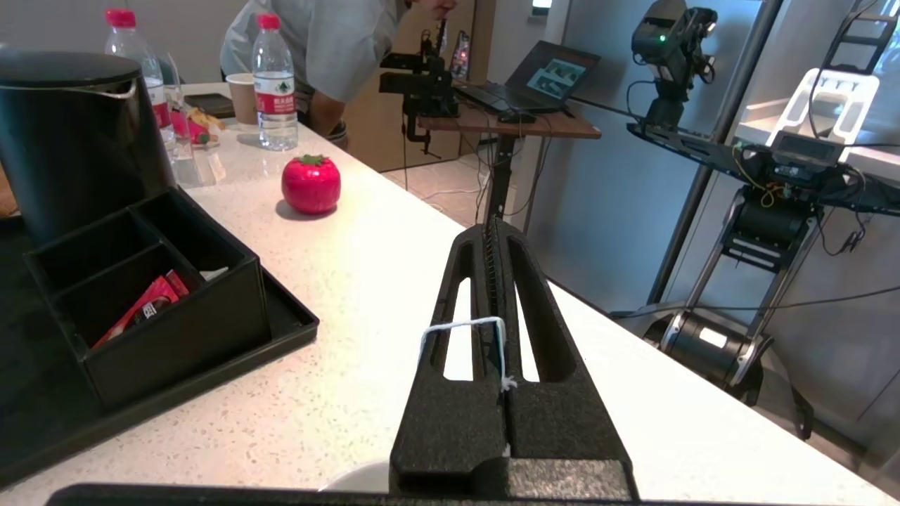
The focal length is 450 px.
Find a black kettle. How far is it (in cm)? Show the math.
Pixel: (82, 150)
Endpoints: (51, 52), (101, 218)
Apparent size = √((101 − 51)² + (218 − 52)²) = 173 px
Actual size ≈ 15.5 cm
Depth = focal length × actual size ÷ apparent size = 450 × 15.5 ÷ 173 = 40.3 cm
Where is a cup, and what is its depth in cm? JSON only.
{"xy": [239, 79], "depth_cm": 82.9}
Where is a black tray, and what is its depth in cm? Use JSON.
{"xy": [58, 420], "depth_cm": 29.8}
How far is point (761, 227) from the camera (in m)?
0.980
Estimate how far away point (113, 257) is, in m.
0.402
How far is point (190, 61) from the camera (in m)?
1.867
